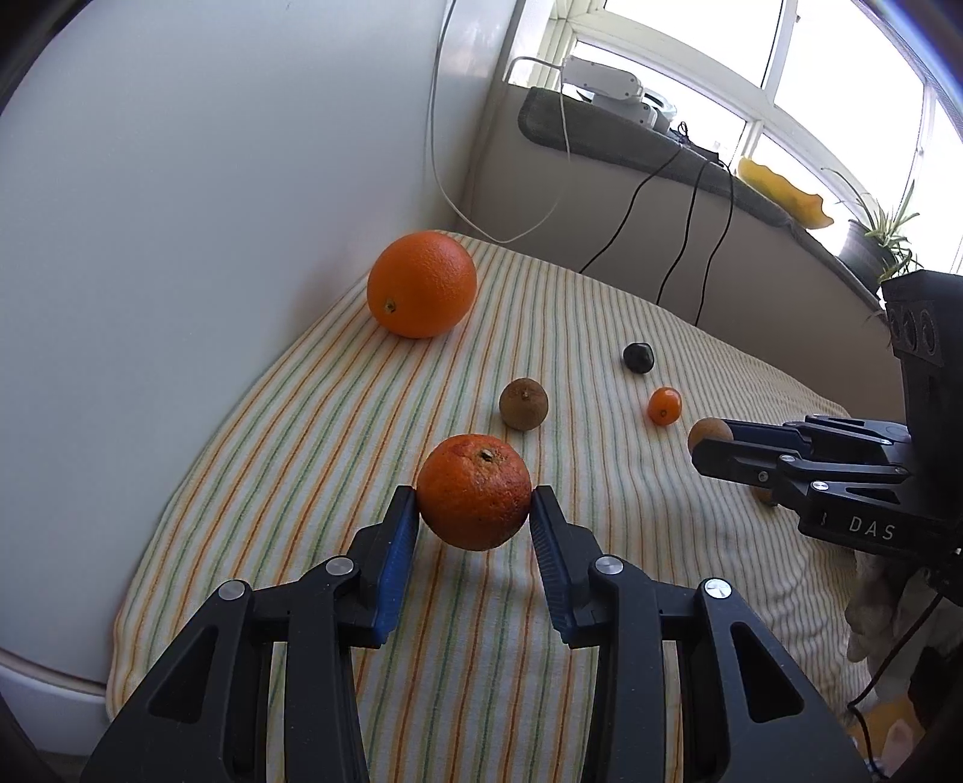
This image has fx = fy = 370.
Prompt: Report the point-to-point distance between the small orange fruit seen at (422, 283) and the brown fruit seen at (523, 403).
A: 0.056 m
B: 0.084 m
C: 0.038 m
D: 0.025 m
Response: B: 0.084 m

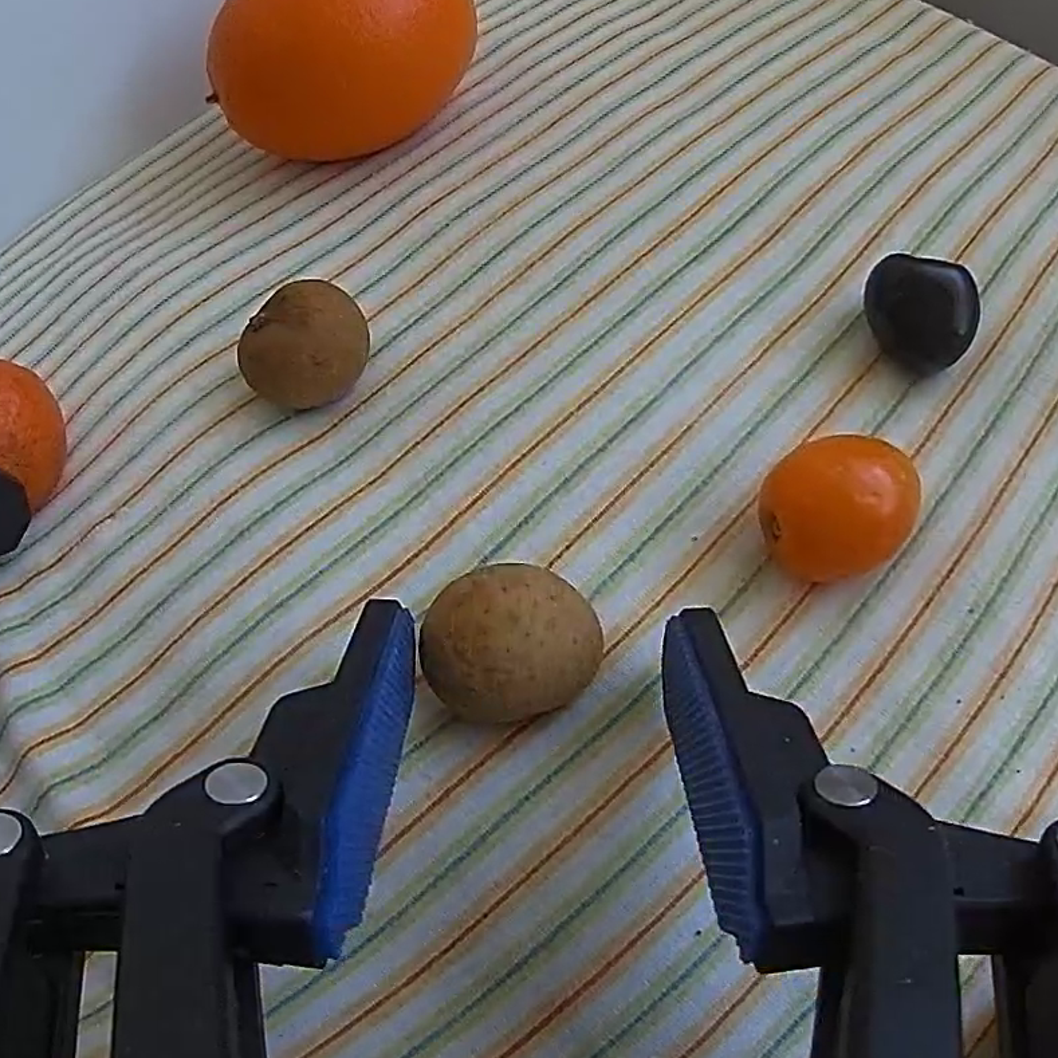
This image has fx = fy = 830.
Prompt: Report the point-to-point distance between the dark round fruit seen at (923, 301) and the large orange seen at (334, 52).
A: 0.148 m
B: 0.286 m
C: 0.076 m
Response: A: 0.148 m

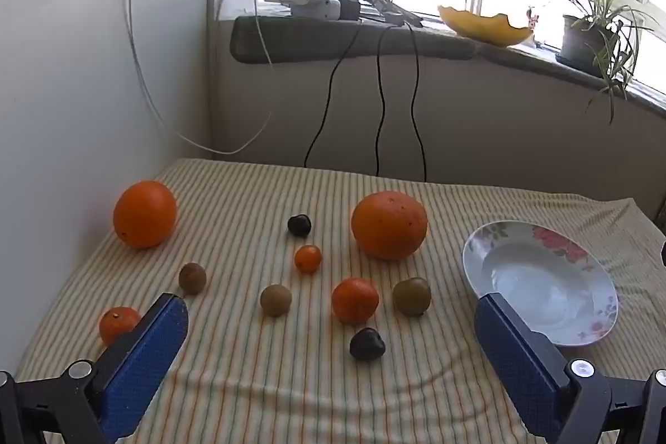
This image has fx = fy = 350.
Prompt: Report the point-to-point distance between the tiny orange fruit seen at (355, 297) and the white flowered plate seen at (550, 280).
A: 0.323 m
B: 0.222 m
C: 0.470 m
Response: B: 0.222 m

